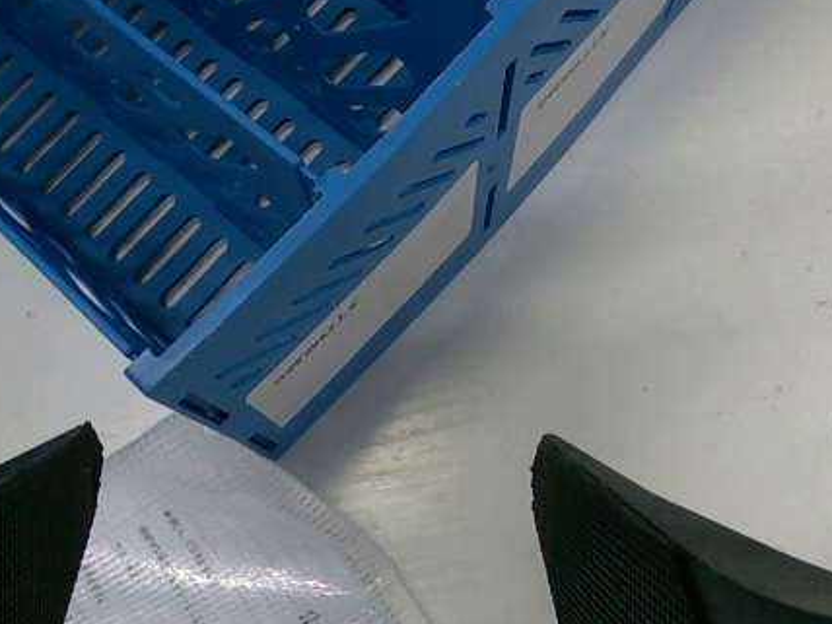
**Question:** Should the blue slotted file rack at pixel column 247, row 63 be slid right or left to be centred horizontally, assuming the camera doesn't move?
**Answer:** right

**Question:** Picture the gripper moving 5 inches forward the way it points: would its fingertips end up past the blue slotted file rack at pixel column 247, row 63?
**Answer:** no

